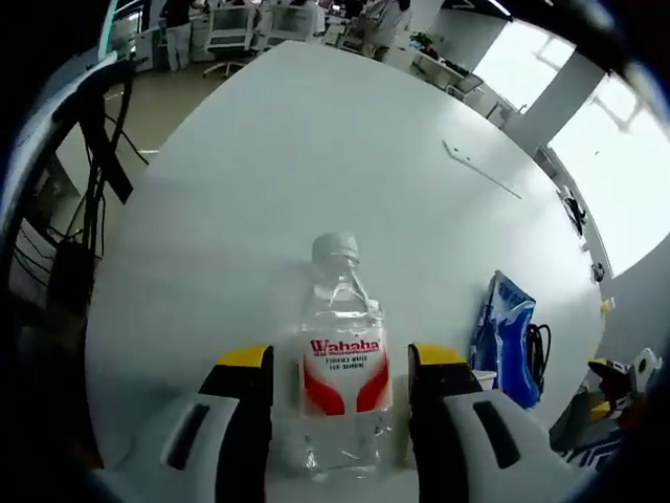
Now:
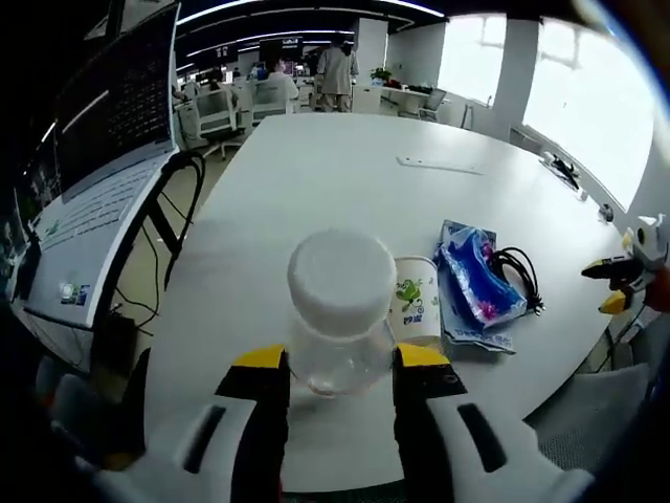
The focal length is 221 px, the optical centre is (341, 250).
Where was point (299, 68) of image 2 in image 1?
[336, 8]
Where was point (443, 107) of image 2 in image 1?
[474, 94]
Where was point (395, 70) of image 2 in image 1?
[435, 41]
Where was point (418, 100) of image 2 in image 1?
[449, 76]
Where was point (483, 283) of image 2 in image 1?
[515, 377]
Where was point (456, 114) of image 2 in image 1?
[485, 106]
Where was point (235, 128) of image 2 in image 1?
[247, 48]
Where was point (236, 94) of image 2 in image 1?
[260, 15]
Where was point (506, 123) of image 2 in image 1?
[534, 140]
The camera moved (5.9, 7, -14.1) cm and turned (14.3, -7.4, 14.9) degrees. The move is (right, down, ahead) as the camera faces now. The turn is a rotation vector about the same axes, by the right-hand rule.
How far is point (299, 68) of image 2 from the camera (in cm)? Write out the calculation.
Same point in image 1: (336, 8)
Lens distortion: too large to triangulate
Depth by eye ≈ 240.6 cm
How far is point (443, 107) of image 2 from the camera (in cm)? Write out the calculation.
Same point in image 1: (474, 94)
Lens distortion: too large to triangulate
Depth by eye ≈ 272.3 cm
